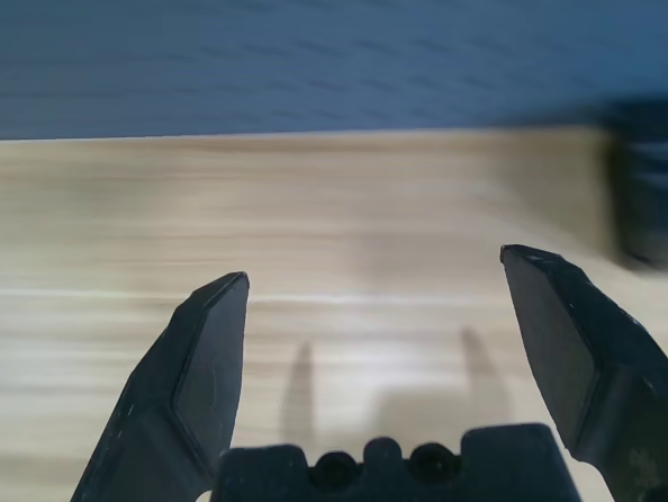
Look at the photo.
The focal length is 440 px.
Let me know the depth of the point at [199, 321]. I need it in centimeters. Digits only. 9.1
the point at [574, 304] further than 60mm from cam Yep.
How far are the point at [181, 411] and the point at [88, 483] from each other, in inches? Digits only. 0.6
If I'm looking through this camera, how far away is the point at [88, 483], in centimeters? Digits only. 6.3
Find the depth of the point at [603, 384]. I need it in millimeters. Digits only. 76
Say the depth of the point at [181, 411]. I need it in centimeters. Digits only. 7.5
